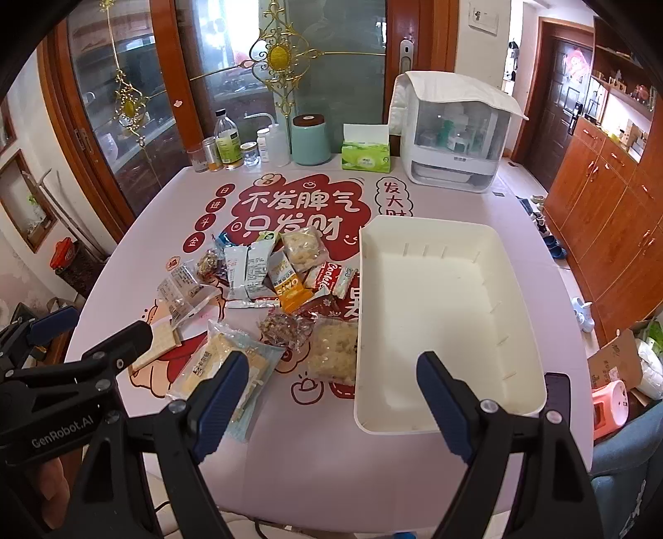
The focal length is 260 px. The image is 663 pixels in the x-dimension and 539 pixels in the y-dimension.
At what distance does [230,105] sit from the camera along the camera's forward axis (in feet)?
1.968

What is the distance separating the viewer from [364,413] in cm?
29.0

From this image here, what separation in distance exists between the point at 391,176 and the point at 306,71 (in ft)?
1.307

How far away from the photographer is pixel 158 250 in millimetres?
497

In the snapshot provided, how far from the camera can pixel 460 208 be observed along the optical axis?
0.537 m

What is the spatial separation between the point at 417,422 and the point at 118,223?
5.144 ft

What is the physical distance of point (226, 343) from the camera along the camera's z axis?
0.339 meters

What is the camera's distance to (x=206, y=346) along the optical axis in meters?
0.330

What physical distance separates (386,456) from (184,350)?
344mm

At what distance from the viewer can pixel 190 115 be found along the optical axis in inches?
23.36

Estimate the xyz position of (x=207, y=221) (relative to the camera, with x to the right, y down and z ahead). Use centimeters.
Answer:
(-29.9, -15.3, 54.1)

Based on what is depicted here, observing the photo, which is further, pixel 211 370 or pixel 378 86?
pixel 378 86

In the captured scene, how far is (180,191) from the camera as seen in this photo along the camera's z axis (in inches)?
25.39

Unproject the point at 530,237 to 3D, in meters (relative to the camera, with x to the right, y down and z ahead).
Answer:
(0.490, -0.118, 0.479)

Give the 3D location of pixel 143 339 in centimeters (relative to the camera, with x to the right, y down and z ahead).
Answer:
(-10.8, 3.1, 11.3)

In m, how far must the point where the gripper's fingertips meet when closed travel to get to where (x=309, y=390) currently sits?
0.222

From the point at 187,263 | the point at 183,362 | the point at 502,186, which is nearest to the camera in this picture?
the point at 183,362

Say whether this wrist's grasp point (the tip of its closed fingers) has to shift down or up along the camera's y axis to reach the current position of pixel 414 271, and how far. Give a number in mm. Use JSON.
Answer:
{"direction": "up", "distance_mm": 60}

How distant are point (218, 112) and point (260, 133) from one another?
0.148 meters

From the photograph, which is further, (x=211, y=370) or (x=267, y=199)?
(x=267, y=199)

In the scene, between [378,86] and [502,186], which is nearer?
[378,86]

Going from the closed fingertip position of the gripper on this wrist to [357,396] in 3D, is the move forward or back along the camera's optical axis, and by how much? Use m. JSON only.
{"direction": "forward", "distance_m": 0.106}

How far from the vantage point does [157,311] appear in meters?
0.400

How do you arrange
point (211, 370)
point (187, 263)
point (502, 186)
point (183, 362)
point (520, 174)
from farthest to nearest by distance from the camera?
1. point (520, 174)
2. point (502, 186)
3. point (187, 263)
4. point (183, 362)
5. point (211, 370)

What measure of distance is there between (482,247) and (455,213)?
0.160 meters

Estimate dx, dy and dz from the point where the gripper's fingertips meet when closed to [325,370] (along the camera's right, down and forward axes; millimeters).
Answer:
(-9, 72, 183)

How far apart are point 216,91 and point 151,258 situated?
21.64 inches
